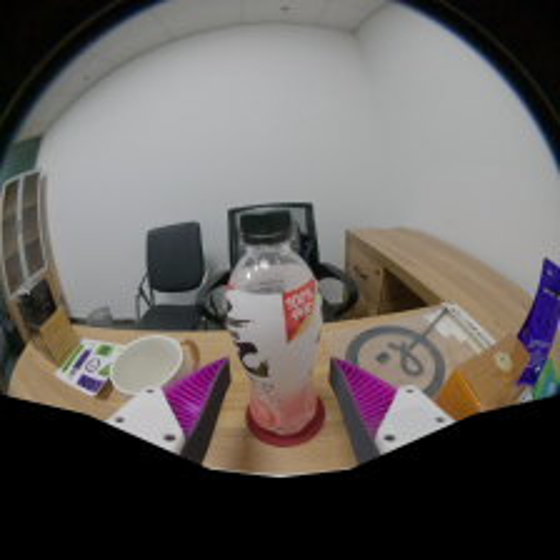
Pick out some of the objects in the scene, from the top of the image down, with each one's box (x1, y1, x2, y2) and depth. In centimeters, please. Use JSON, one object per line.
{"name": "black office chair", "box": [195, 202, 358, 328], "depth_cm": 101.9}
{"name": "pink plastic bottle", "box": [225, 210, 322, 435], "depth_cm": 12.3}
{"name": "black office chair", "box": [135, 222, 208, 330], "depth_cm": 113.7}
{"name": "wooden cabinet", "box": [345, 232, 428, 318], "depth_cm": 75.4}
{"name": "dark red coaster", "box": [245, 398, 325, 448], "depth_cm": 18.8}

